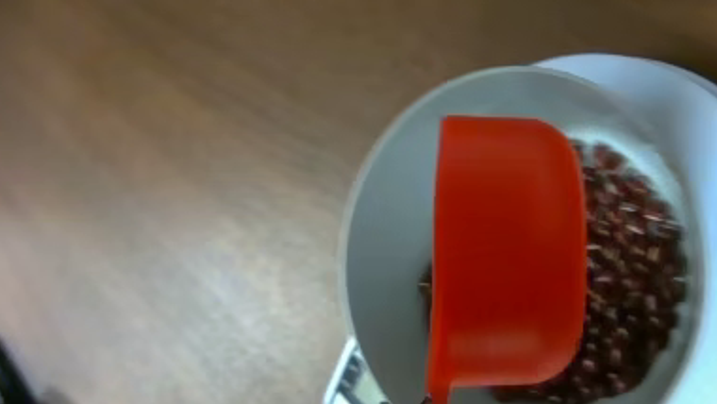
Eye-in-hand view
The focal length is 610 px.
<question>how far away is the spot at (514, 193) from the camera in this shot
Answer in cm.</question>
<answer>12.8</answer>
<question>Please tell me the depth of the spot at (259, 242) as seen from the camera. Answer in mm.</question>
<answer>380</answer>
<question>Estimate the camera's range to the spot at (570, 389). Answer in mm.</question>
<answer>195</answer>
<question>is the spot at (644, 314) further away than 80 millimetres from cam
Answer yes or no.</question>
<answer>yes</answer>
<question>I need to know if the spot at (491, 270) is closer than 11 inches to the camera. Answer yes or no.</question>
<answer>yes</answer>
